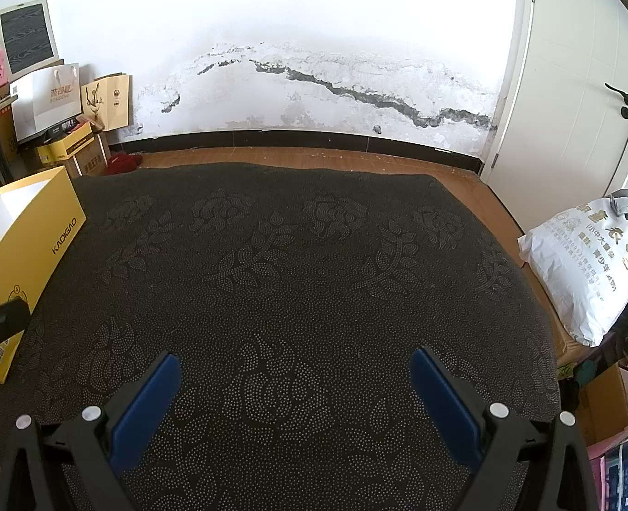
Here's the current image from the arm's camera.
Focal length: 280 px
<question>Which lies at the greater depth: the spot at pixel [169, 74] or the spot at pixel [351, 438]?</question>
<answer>The spot at pixel [169, 74]</answer>
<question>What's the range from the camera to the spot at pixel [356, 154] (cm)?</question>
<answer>159 cm</answer>
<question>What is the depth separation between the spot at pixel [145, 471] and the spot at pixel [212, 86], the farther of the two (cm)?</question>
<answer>116 cm</answer>
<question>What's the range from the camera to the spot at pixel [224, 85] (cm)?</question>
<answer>131 cm</answer>
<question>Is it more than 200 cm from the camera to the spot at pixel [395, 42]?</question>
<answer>Nope</answer>
